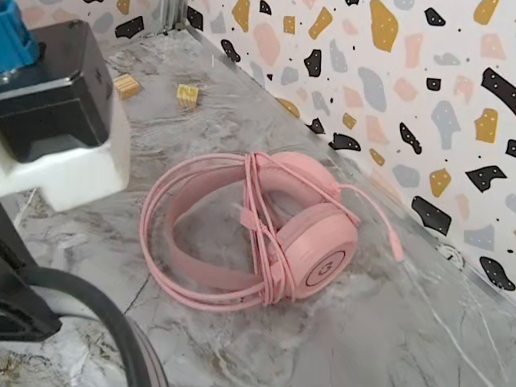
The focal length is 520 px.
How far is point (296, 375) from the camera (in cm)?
50.1
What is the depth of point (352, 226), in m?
0.531
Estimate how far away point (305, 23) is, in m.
0.734
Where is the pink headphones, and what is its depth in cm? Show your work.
Position in the image: (304, 253)
Opposite edges: (254, 152), (281, 301)
Size in pixels = sqrt((281 - 254)^2 + (301 - 152)^2) = 151 px
Actual size ≈ 15.5 cm
Depth = focal length * actual size / size in pixels = 520 * 15.5 / 151 = 53.4 cm
